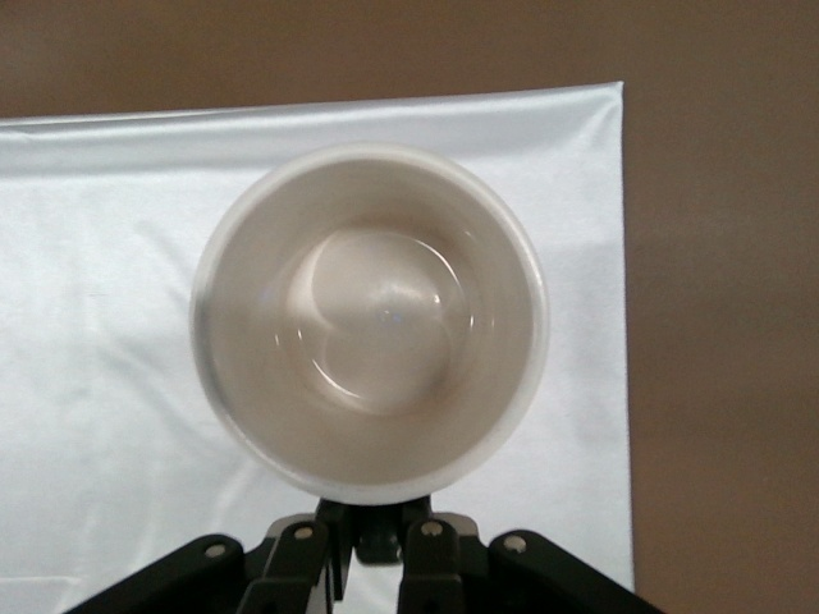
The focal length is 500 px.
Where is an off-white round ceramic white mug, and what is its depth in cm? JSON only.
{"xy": [367, 310], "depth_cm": 20.4}
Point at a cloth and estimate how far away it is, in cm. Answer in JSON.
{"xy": [120, 466], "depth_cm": 36.2}
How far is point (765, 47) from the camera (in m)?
0.319
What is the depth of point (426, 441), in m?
0.168
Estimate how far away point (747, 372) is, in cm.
32.7
